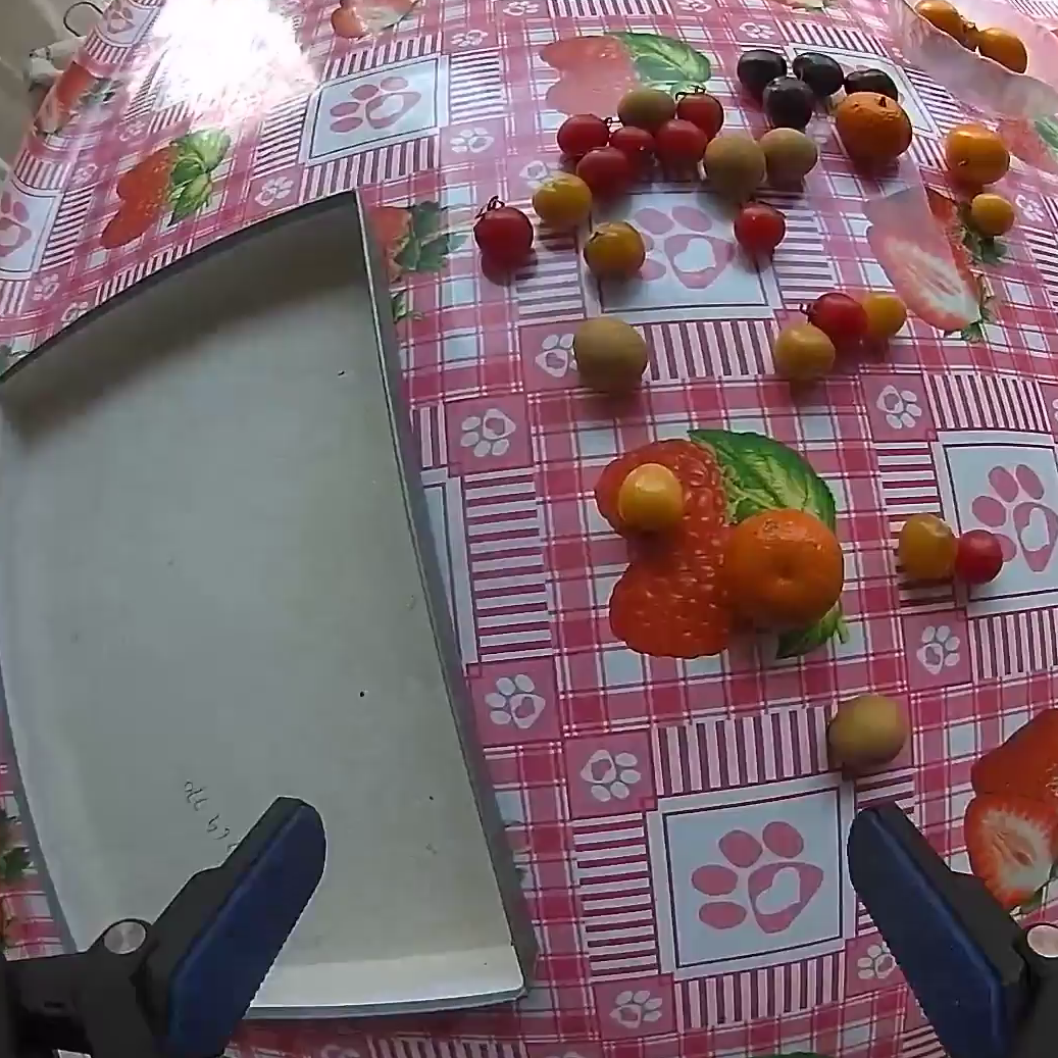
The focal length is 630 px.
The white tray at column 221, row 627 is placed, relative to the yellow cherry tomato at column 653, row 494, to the left in this shot.
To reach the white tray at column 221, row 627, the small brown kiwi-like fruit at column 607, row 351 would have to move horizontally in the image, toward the left.
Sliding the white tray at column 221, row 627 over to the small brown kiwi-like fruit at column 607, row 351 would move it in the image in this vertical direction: up.
